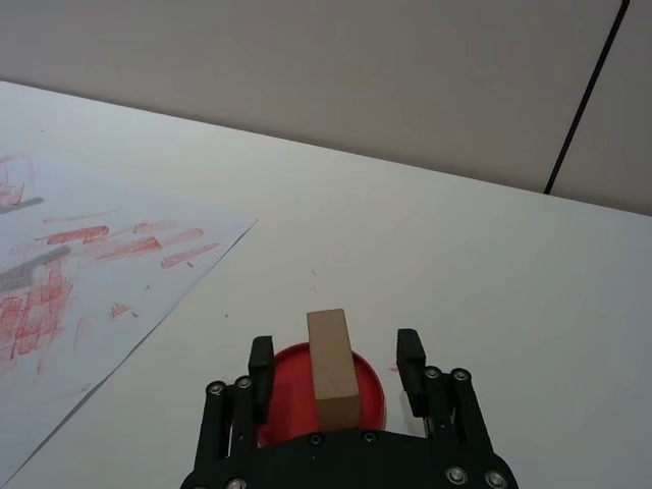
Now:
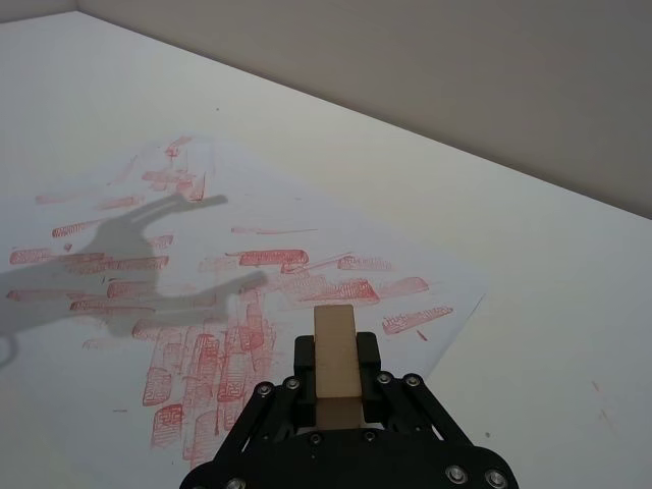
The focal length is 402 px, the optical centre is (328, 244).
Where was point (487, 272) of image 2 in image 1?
[253, 214]
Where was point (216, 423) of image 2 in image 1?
[12, 352]
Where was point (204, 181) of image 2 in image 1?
[22, 189]
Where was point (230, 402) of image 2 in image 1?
[26, 337]
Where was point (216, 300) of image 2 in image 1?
[23, 272]
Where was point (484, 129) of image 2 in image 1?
[269, 112]
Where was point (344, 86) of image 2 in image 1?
[158, 94]
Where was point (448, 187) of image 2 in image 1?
[237, 161]
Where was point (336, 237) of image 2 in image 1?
[134, 211]
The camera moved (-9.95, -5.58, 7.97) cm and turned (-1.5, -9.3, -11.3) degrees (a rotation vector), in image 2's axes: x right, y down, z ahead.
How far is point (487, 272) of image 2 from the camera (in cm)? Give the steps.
In image 1: (253, 214)
Lens distortion: small
Corrected for the turn = (253, 214) rotated by (1.5, 9.3, 11.3) degrees = (327, 196)
Parallax in x = 327 - 487 = -160 px
Pixels from centre = 327 - 328 = -1 px
Depth = (focal length · move right - pixels from centre · move ahead) / parallax = (402 · (-9.95) - (-1) · 7.97) / (-160) = (-3999.9 - (-7.97)) / (-160) = -3991.93 / (-160) = 24.9 cm
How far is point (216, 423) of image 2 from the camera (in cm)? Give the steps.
In image 1: (12, 352)
Lens distortion: small
Corrected for the turn = (12, 352) rotated by (1.5, 9.3, 11.3) degrees = (95, 279)
Parallax in y = 279 - 423 = -144 px
Pixels from centre = 279 - 244 = 35 px
Depth = (focal length · move down - pixels from centre · move ahead) / parallax = (402 · (-5.58) - 35 · 7.97) / (-144) = (-2243.16 - 278.95) / (-144) = -2522.11 / (-144) = 17.5 cm
